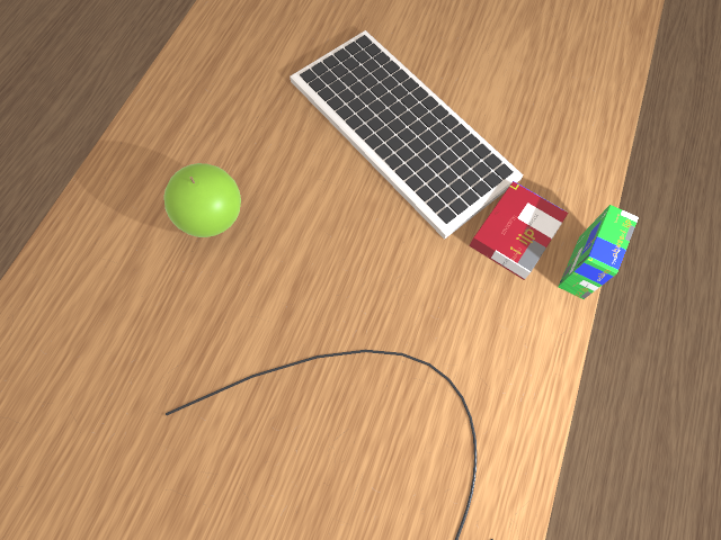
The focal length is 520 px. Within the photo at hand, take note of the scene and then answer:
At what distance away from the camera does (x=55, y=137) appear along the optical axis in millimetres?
1589

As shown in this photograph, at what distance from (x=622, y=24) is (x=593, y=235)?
39.9 cm

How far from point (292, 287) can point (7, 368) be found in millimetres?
309

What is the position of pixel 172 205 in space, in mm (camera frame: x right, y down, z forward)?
(-199, -69, 551)

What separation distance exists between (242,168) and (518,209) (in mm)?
337

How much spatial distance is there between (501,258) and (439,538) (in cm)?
29.6

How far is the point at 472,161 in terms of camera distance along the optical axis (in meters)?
0.635

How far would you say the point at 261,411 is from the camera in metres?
0.535

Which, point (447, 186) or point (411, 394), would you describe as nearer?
point (411, 394)

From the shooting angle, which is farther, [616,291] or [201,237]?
[616,291]

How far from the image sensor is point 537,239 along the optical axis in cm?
58.8

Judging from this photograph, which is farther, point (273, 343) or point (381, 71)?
point (381, 71)

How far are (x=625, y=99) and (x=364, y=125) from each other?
14.04 inches

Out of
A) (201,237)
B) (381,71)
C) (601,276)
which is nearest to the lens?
(601,276)

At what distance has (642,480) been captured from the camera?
4.099 ft

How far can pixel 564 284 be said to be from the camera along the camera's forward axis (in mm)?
579

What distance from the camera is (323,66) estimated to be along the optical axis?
68.6cm

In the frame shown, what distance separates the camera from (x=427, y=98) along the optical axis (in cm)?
67.0

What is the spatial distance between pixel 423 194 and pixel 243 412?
1.040ft

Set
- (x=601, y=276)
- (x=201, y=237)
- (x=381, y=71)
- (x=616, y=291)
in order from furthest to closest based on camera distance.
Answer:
(x=616, y=291) > (x=381, y=71) > (x=201, y=237) > (x=601, y=276)

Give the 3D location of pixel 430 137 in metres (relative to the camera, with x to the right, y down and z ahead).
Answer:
(0.088, -0.165, 0.647)

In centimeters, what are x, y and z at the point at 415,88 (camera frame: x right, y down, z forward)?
(7.1, -23.7, 67.8)

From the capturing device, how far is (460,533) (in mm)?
493
